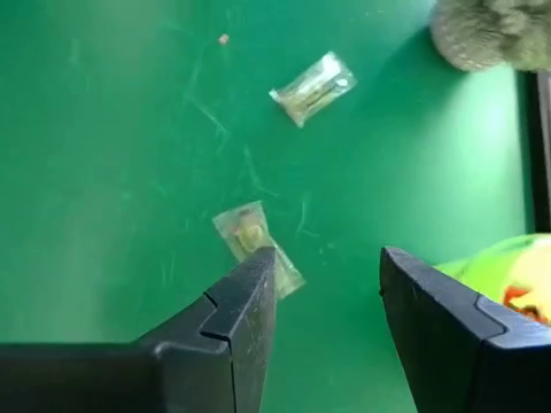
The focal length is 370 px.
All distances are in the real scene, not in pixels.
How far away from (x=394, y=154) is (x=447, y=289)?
0.290m

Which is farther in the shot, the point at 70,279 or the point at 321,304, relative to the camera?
the point at 321,304

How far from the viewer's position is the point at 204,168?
29.1 cm

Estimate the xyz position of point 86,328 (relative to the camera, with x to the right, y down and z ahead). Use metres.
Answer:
(-0.122, 0.080, 0.252)

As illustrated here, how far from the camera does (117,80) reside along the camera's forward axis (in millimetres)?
282

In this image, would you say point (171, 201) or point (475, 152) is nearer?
point (171, 201)

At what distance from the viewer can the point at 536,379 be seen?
0.045 m

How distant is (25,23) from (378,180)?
29.4 cm

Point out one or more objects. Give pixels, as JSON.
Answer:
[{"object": "pale clear-wrapped candy", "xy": [256, 243]}]

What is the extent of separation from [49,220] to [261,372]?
225 millimetres

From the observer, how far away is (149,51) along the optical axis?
0.292m

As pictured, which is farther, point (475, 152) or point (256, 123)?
point (475, 152)

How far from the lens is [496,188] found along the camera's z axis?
0.381 m

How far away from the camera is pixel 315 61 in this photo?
13.20 inches

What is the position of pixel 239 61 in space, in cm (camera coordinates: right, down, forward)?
(-3.0, -12.1, 31.3)

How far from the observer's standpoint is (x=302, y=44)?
334 mm

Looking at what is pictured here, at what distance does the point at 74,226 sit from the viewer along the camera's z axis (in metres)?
0.259

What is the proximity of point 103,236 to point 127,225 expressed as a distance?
17mm
